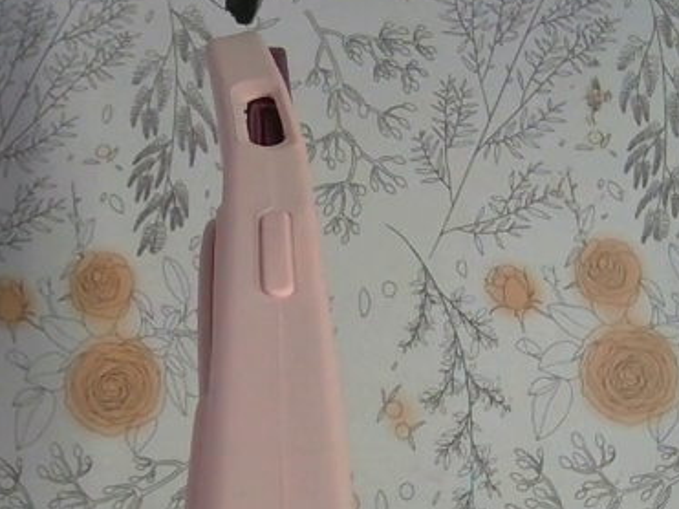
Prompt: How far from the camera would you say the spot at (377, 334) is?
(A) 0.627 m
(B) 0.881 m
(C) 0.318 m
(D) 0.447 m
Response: (C)

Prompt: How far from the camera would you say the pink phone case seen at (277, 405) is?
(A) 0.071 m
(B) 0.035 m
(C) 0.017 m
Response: (A)

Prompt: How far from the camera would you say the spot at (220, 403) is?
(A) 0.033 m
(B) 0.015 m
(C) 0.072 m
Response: (C)

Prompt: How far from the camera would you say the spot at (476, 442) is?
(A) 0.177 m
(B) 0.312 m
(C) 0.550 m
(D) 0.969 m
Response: (B)

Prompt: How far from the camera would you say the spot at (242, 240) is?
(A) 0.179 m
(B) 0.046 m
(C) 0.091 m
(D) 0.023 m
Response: (C)

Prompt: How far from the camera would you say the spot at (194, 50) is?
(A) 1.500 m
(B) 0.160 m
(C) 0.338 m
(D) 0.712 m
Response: (C)

